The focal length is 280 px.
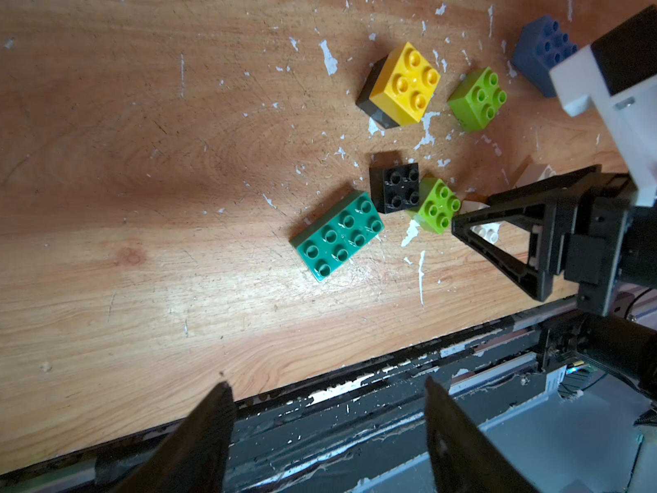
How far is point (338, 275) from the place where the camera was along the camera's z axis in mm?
226

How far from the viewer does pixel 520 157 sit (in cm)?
27.6

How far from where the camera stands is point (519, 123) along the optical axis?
266 mm

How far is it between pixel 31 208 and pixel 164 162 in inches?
2.71

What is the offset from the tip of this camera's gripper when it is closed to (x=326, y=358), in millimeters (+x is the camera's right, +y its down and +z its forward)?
(-1, 41, 142)

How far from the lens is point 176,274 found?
0.178 m

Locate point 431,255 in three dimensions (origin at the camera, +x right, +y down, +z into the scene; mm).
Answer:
(96, 8, 259)

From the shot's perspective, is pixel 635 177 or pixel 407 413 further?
pixel 407 413

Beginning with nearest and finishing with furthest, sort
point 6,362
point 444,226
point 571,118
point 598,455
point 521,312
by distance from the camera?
1. point 6,362
2. point 444,226
3. point 571,118
4. point 521,312
5. point 598,455

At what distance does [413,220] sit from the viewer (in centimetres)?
24.1

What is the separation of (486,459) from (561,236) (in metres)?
0.167

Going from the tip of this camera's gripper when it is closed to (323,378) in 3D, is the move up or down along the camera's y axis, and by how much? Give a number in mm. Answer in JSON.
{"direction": "down", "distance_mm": 62}

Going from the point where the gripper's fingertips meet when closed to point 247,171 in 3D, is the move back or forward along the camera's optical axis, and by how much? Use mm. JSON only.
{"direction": "forward", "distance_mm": 85}

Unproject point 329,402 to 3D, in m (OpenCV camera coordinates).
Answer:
(0.001, 0.132, 0.255)

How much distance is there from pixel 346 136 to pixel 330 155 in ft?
0.060

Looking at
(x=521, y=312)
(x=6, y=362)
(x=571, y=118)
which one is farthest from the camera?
(x=521, y=312)

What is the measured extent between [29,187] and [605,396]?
74.9 centimetres

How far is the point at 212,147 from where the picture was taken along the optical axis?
0.558 feet

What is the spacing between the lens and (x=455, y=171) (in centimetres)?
24.9

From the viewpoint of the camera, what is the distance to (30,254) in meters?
0.148

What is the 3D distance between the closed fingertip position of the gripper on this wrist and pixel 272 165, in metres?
0.140

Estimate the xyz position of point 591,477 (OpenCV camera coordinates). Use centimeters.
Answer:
(48.7, 40.1, 52.9)

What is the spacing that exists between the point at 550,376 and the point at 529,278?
0.296m

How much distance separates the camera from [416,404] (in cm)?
30.1

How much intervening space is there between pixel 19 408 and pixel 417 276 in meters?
0.288

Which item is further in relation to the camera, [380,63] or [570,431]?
[570,431]
